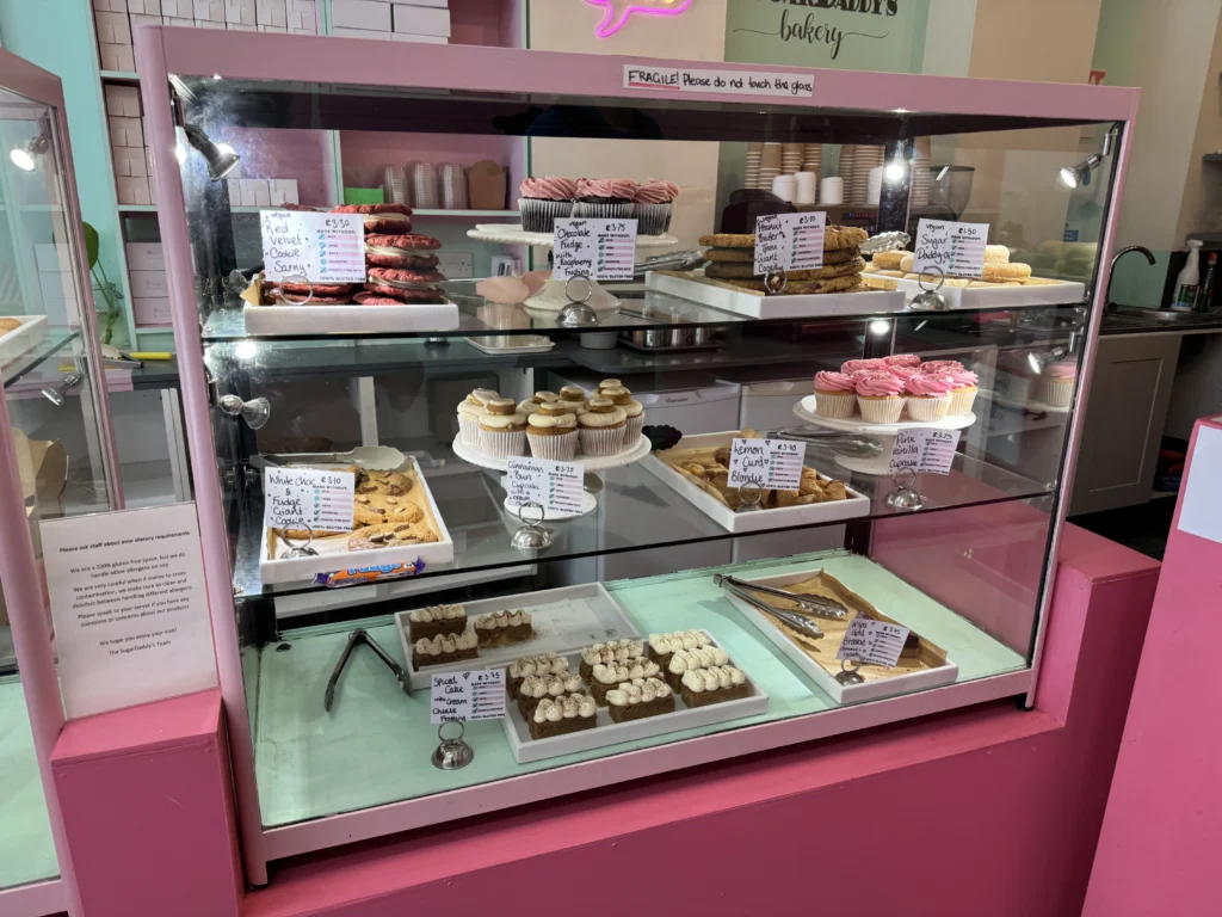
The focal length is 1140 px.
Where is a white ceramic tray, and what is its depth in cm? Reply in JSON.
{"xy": [624, 728], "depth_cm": 145.0}
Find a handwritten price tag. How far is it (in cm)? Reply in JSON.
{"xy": [313, 246], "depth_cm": 122.6}
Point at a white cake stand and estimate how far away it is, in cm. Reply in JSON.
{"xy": [545, 238], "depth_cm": 141.2}
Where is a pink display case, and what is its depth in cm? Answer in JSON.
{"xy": [627, 510], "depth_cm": 155.3}
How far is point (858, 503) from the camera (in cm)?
159.3
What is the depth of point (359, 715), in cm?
149.9
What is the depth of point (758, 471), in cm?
156.8
